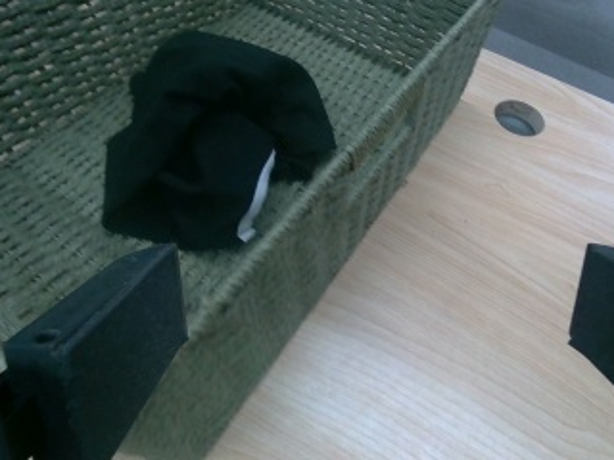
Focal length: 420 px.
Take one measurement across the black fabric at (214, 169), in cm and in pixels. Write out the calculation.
Real size ~ 14.5 cm
Endpoints: (195, 247), (246, 45)
Apparent size = sqrt((246 - 195)**2 + (247 - 45)**2) = 208 px
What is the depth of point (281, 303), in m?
0.213
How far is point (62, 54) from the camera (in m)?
0.307
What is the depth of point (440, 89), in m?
0.292
